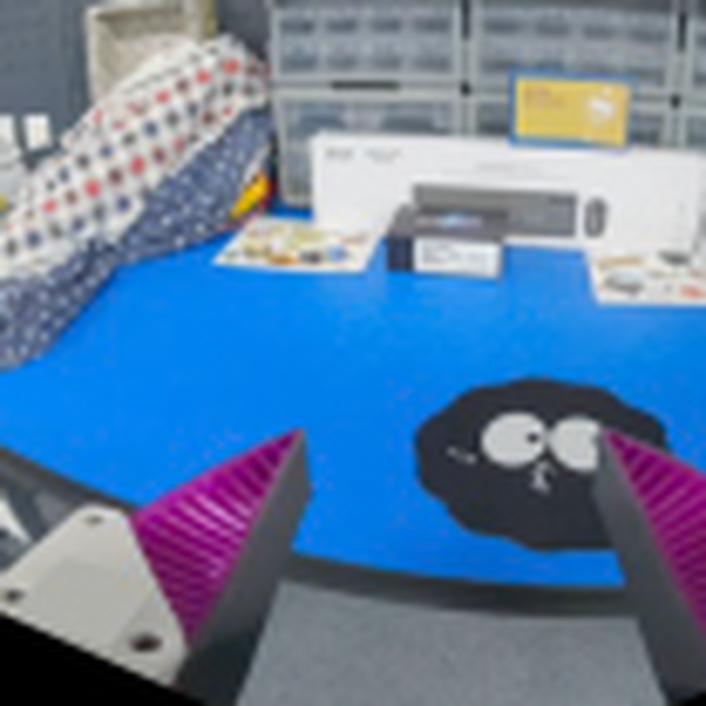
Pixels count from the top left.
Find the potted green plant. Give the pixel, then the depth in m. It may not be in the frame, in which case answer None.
None
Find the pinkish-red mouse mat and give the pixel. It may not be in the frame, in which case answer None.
None
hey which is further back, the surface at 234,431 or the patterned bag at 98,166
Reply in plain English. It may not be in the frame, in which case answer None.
The patterned bag at 98,166 sits farther back.
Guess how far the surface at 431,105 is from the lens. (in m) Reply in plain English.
Roughly 0.761 meters from the viewpoint.
